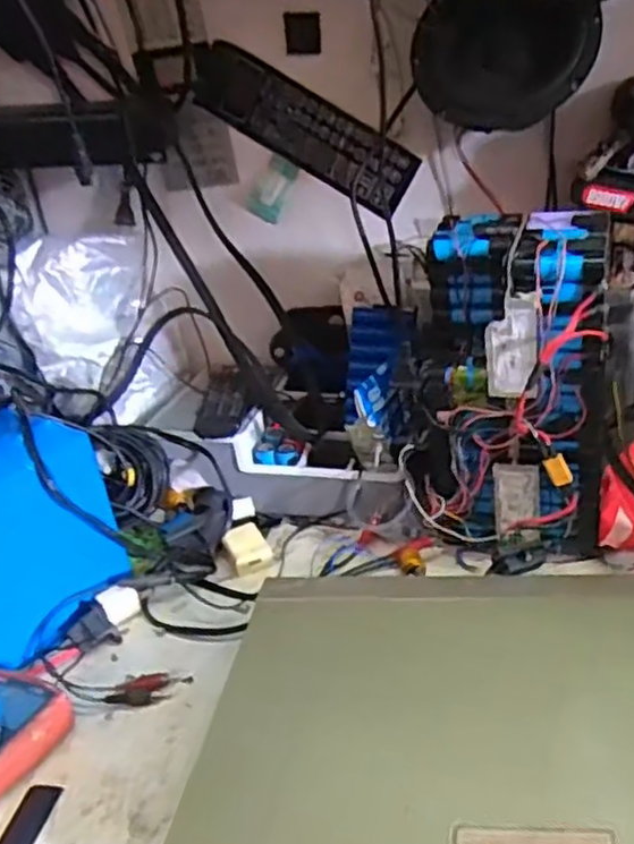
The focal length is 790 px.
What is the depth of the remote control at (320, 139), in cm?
79.5
